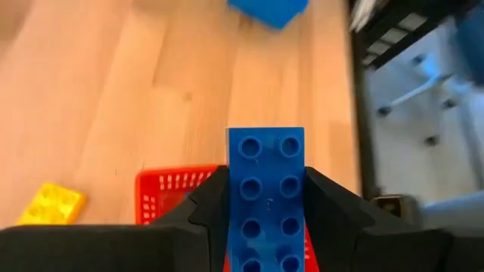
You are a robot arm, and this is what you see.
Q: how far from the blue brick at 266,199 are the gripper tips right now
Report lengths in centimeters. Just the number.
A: 1.2
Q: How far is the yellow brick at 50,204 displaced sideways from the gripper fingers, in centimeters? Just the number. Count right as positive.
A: -18.0
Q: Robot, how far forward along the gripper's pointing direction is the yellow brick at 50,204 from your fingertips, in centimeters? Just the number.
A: 8.1
